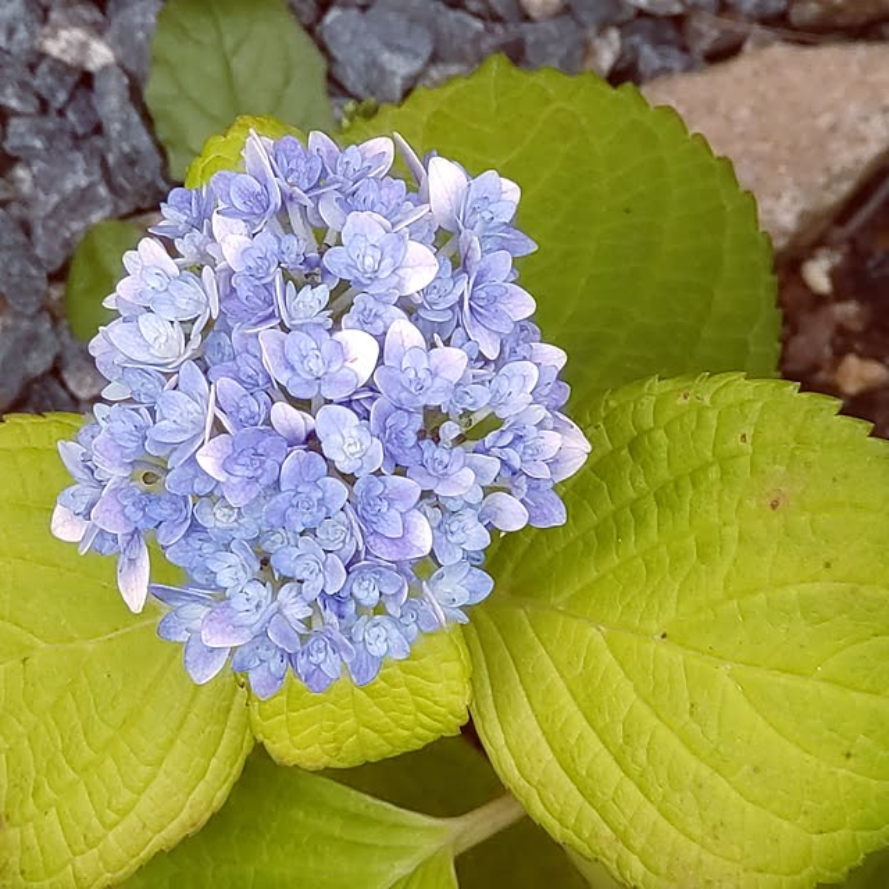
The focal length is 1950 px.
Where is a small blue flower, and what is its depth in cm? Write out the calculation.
Location: (318, 360)
Endpoints: (263, 356), (372, 364)
Size in pixels = sqrt((372 - 263)^2 + (364 - 356)^2) = 109 px
Physical size ≈ 2.3 cm
Distance from the camera = focal length * physical size / size in pixels = 1950 * 2.3 / 109 = 41.1 cm
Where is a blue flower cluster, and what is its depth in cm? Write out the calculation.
Location: (320, 411)
Endpoints: (199, 682), (411, 153)
Size in pixels = sqrt((411 - 199)^2 + (682 - 153)^2) = 570 px
Physical size ≈ 12.1 cm
Distance from the camera = focal length * physical size / size in pixels = 1950 * 12.1 / 570 = 41.4 cm
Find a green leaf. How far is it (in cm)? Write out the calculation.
Location: (610, 221)
Endpoints: (456, 79), (773, 371)
Size in pixels = sqrt((773 - 456)^2 + (371 - 79)^2) = 431 px
Physical size ≈ 11.8 cm
Distance from the camera = focal length * physical size / size in pixels = 1950 * 11.8 / 431 = 53.4 cm
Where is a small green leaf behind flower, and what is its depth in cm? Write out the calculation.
Location: (370, 709)
Endpoints: (261, 742), (467, 678)
Size in pixels = sqrt((467 - 261)^2 + (742 - 678)^2) = 216 px
Physical size ≈ 5.1 cm
Distance from the camera = focal length * physical size / size in pixels = 1950 * 5.1 / 216 = 46.0 cm
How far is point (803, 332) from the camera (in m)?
0.65
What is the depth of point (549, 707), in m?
0.48
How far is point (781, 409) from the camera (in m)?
0.46
